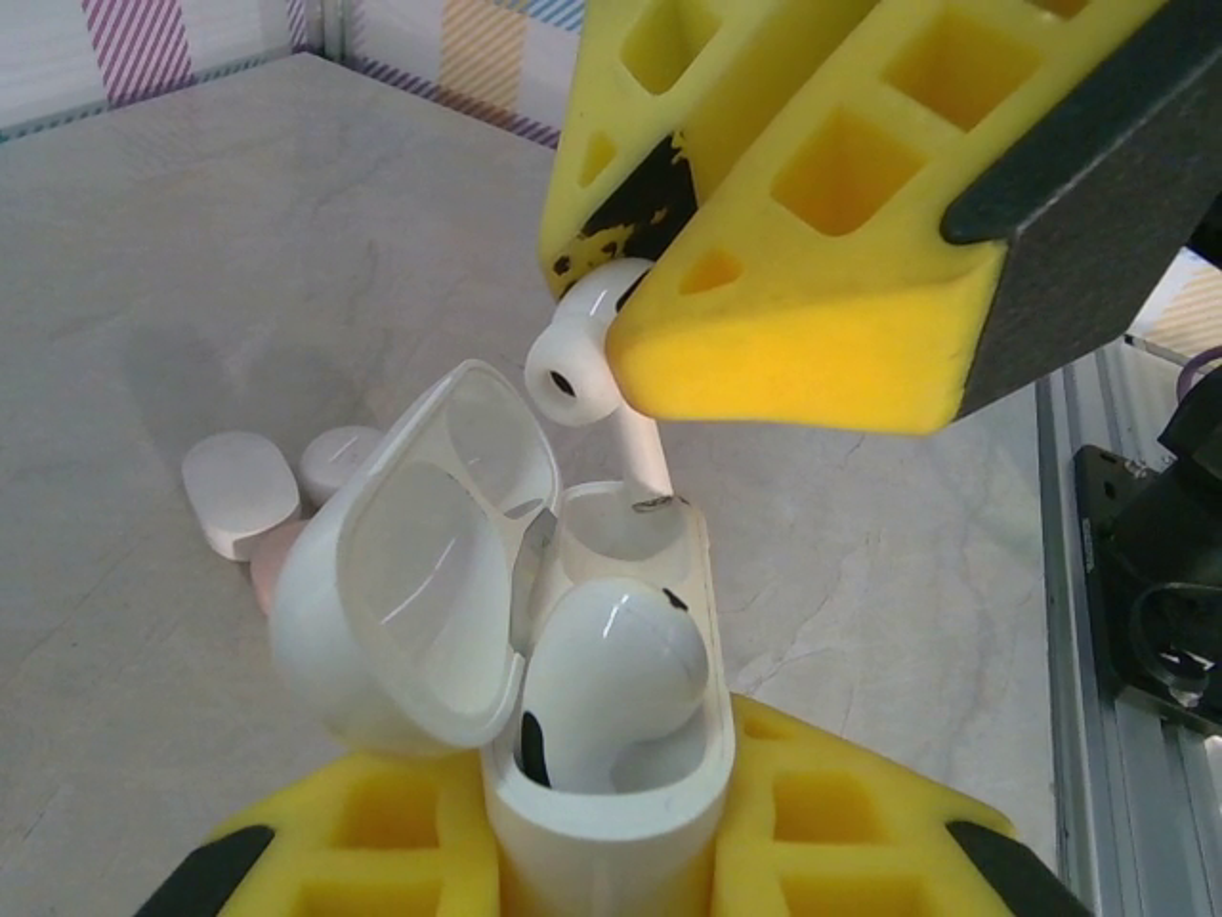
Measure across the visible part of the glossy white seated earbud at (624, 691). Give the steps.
Real span ≈ 1.4 cm
Endpoints: (531, 667), (695, 711)
Apparent span = sqrt((695 - 531)^2 + (711 - 667)^2) = 170 px
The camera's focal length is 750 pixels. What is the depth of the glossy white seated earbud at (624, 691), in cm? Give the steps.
Depth = focal length * real span / apparent span = 750 * 1.4 / 170 = 6.2 cm
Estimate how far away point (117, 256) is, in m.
0.435
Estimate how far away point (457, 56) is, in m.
0.736
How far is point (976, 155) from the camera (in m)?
0.059
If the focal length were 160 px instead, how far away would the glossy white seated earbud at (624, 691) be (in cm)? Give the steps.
Depth = focal length * real span / apparent span = 160 * 1.4 / 170 = 1.3 cm
